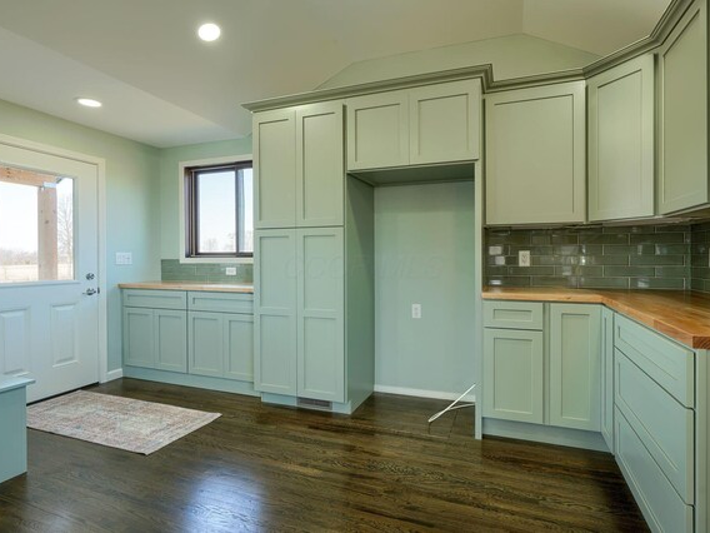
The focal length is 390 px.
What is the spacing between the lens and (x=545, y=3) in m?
2.47

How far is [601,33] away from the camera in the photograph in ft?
8.23

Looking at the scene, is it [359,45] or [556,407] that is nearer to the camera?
[556,407]

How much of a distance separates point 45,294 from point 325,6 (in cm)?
320

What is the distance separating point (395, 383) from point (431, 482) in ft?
4.30

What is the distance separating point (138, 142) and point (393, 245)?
9.67 feet

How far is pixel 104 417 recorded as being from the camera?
2952mm

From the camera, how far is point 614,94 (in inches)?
92.5

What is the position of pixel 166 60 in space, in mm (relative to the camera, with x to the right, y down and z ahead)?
(-1339, -1467, 2838)

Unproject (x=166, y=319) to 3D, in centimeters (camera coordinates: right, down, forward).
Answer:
(-175, 50, 372)

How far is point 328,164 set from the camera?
9.45 ft

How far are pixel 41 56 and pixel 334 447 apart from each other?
3.04 metres

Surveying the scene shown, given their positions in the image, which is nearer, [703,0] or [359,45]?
[703,0]

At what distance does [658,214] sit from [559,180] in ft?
1.92

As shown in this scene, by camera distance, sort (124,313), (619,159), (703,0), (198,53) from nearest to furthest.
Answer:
(703,0), (619,159), (198,53), (124,313)

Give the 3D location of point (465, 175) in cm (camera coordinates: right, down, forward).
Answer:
(85, -69, 299)

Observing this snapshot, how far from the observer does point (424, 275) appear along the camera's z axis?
3.24m

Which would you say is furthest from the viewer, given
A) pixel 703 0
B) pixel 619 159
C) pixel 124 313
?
pixel 124 313

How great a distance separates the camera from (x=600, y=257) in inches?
109

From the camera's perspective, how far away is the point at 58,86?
9.48ft

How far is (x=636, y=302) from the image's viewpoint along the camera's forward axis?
202 centimetres

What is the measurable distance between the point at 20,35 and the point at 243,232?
2184 mm

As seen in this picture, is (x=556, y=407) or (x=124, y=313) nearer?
(x=556, y=407)
